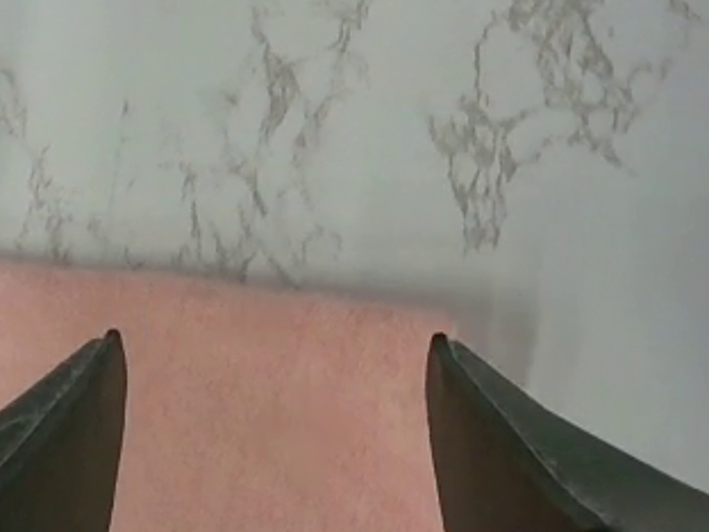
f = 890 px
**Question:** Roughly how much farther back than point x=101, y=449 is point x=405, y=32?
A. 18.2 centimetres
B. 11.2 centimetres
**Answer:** A.

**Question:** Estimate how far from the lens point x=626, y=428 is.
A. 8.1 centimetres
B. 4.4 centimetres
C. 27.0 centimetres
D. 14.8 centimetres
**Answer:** C.

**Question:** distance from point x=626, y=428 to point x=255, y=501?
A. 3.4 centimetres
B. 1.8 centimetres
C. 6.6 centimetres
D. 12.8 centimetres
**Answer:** D.

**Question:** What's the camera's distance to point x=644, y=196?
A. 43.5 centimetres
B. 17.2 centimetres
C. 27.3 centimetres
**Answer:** C.

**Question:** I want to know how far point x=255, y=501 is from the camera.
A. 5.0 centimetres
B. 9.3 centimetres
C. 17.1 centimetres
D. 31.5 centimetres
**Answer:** D.

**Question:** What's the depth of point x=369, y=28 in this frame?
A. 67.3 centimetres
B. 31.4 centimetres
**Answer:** B.

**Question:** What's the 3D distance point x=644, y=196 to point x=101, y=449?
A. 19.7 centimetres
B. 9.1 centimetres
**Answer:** A.

